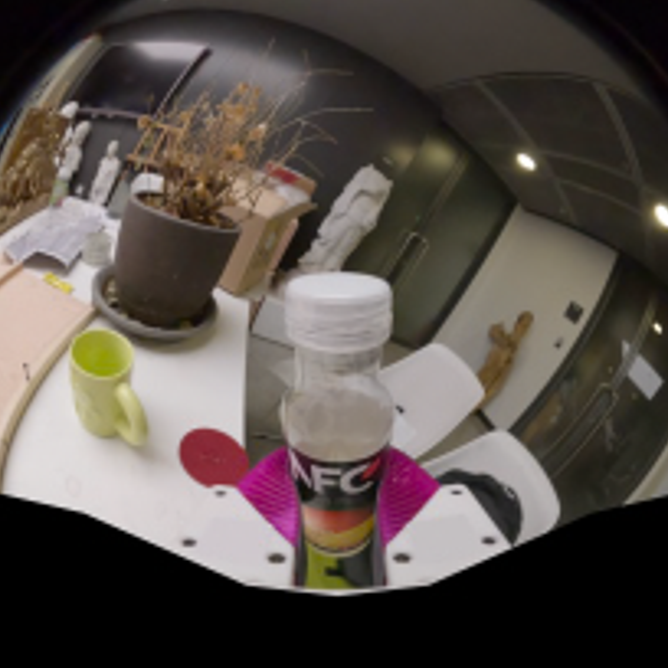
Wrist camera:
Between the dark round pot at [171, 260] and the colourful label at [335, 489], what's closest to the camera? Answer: colourful label
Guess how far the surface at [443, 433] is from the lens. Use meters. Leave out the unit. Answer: 0.910
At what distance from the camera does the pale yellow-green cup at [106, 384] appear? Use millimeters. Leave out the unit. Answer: 198
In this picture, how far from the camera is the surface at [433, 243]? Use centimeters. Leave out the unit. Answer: 311.2
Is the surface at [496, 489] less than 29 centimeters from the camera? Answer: Nope.
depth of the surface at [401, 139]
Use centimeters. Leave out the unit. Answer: 222.2
